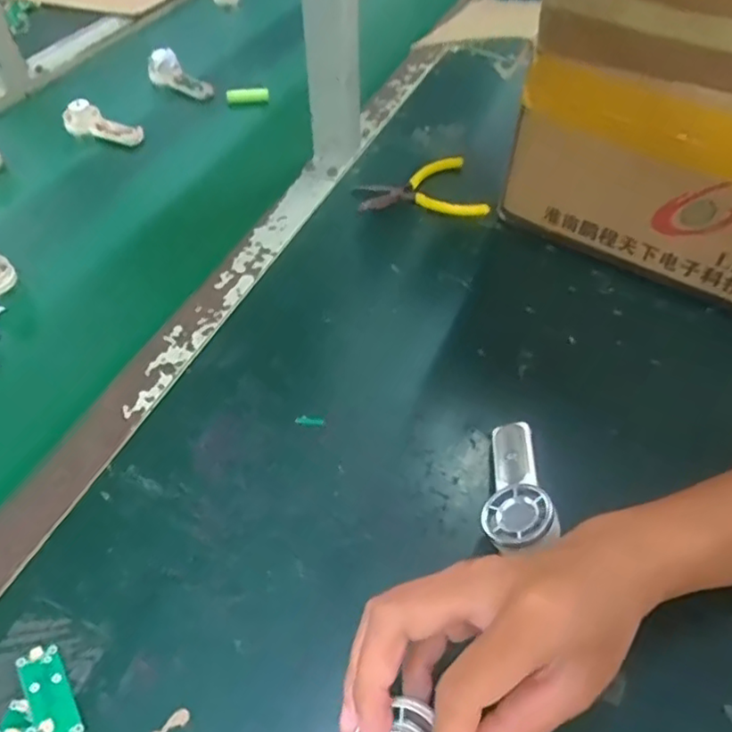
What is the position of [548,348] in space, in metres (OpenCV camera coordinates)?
(0.140, -0.014, 0.482)

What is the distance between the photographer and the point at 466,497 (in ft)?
1.28

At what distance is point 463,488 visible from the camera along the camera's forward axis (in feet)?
1.29

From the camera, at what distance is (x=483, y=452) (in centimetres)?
41.2

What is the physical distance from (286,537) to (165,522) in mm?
74

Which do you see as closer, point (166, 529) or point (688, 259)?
point (166, 529)

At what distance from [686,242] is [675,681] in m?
0.32

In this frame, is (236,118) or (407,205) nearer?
(407,205)

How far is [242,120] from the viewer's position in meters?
0.73

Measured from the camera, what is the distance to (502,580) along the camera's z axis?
0.825 feet

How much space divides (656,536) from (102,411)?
13.82 inches

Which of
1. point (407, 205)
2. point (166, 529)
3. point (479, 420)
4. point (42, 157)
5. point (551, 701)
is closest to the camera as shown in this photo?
point (551, 701)

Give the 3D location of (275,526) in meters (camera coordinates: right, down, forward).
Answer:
(-0.055, 0.097, 0.379)

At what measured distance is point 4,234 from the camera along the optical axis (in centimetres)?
67.0

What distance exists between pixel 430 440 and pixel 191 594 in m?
0.17

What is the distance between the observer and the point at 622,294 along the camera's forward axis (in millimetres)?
513

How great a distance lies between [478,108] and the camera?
2.483 feet

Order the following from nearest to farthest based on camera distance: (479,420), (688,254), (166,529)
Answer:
1. (166,529)
2. (479,420)
3. (688,254)

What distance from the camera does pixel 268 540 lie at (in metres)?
0.37

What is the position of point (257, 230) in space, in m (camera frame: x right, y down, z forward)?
(-0.097, -0.121, 0.561)

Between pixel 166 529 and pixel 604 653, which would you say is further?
pixel 166 529

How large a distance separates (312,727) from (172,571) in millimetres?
114

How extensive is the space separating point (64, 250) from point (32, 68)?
270 millimetres
